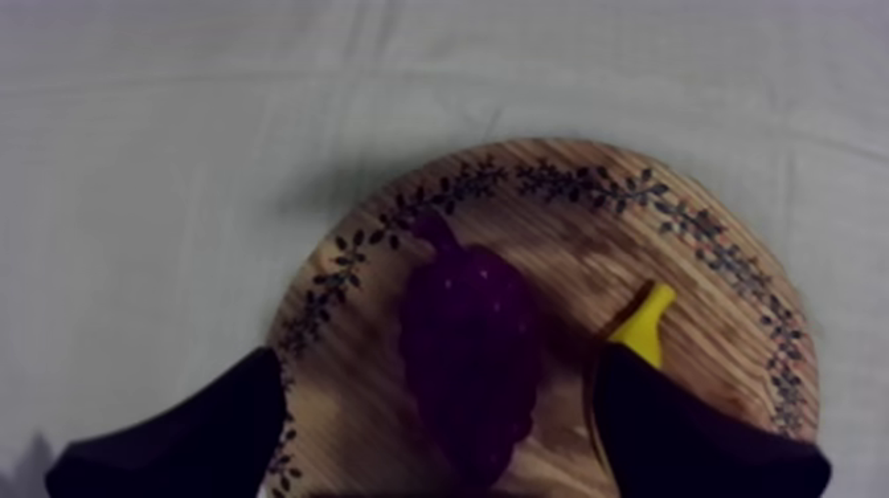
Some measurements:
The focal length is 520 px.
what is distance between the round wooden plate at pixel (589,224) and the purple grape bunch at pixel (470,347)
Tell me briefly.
Roughly 0.088 m in a straight line.
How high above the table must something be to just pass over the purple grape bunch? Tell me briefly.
Its top is 0.048 m up.
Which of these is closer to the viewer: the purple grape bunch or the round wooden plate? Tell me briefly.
That would be the purple grape bunch.
